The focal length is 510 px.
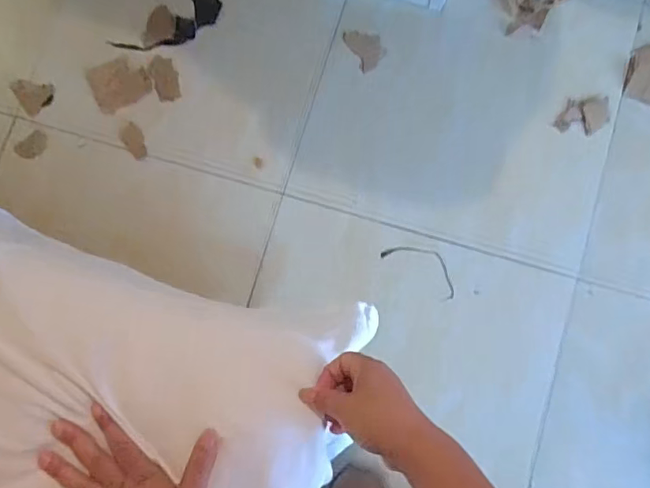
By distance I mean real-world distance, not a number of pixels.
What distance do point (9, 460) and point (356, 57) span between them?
841 millimetres

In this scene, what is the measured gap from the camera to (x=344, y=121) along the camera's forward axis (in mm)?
982

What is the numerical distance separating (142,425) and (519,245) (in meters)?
0.715

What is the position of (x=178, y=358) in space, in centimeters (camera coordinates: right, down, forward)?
(-13.6, 10.7, 47.7)

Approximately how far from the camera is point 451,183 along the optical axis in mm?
979

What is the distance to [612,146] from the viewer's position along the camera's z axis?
928 mm

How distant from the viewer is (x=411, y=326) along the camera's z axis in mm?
956

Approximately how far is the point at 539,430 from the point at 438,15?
30.86 inches

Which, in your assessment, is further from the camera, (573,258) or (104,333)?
(573,258)

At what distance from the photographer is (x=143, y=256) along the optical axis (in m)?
0.934

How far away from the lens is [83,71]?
0.996 m

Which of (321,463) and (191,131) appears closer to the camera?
(321,463)

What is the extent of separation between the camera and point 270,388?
0.476 meters

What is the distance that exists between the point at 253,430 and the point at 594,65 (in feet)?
2.925

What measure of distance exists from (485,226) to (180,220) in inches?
22.40

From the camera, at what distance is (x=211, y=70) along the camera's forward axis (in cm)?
100.1

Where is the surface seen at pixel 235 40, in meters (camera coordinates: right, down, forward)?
(-0.176, -0.399, 1.007)

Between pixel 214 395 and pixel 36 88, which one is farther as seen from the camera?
pixel 36 88

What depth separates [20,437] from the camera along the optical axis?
0.468 meters

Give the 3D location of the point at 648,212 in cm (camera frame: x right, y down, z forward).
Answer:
(58.1, -5.6, 91.9)

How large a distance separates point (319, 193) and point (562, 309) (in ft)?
1.593
